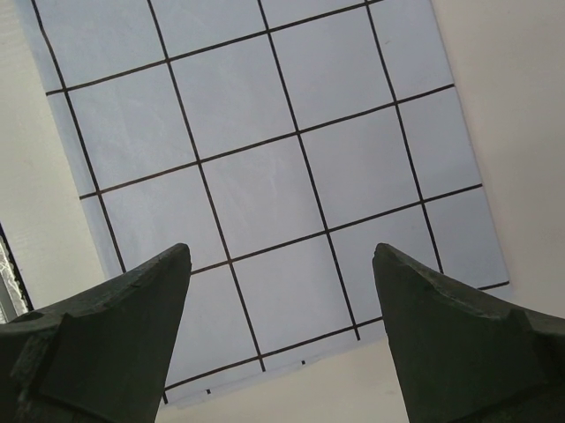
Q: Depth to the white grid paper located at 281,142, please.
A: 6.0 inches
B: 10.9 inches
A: B
